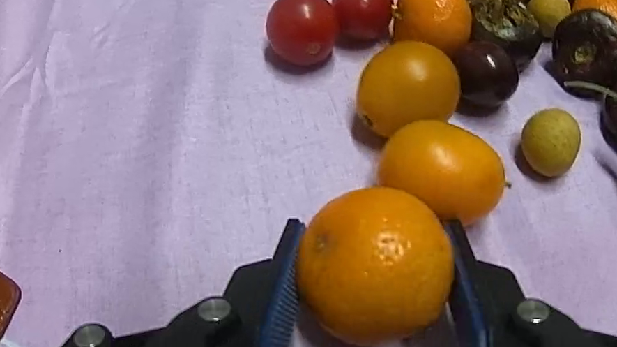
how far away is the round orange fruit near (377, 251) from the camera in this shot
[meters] About 0.091 m
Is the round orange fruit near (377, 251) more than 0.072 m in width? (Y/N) N
